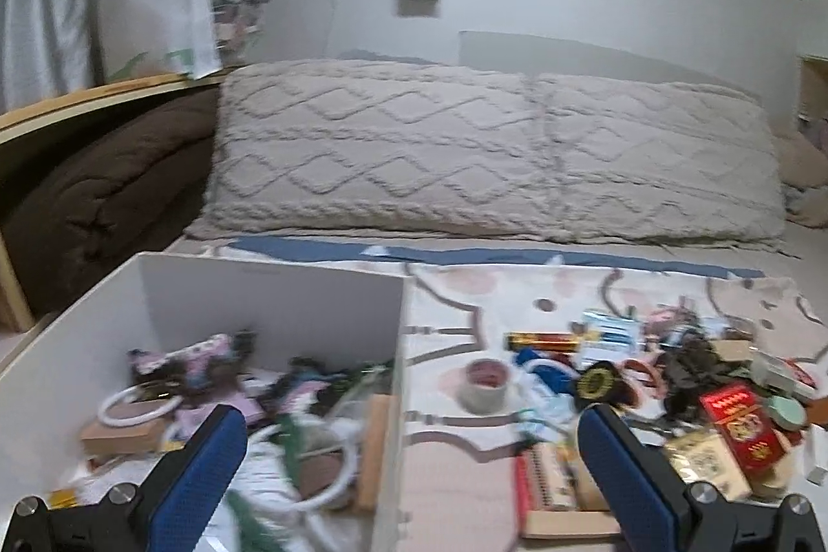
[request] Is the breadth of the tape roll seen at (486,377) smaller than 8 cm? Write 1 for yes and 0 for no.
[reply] 1
